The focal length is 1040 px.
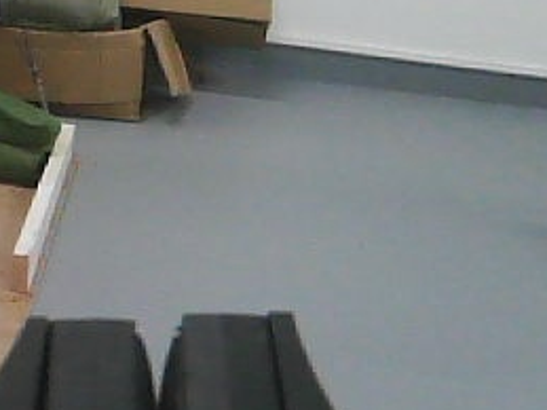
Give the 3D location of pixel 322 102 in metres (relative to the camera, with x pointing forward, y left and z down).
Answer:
(3.185, -0.148, -0.311)

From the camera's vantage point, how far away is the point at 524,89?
3396mm

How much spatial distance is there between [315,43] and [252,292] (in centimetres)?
142.0

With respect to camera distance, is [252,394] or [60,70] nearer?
[252,394]

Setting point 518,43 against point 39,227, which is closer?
point 39,227

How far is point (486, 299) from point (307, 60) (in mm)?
1320

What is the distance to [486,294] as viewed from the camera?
7.309ft

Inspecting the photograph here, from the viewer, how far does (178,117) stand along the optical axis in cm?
288.9

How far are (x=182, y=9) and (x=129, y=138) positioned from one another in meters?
0.453

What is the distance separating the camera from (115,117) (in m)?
2.781

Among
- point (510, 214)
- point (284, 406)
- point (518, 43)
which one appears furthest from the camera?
point (518, 43)

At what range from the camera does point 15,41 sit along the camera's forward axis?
2627 mm

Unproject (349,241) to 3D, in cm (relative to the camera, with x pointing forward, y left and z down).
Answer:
(234.2, -16.5, 8.0)

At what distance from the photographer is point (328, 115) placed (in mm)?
3073

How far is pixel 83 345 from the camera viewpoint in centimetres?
11.6

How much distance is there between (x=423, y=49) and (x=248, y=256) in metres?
1.386

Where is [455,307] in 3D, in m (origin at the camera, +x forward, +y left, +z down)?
(2.158, -0.357, 0.201)

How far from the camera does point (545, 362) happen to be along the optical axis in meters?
2.027

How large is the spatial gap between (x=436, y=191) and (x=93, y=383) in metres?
2.617

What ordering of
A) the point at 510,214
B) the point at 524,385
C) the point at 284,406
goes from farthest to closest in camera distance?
the point at 510,214, the point at 524,385, the point at 284,406

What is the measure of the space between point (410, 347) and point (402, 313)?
114mm

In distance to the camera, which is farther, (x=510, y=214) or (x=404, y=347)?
(x=510, y=214)

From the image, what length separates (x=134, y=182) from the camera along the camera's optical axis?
96.16 inches
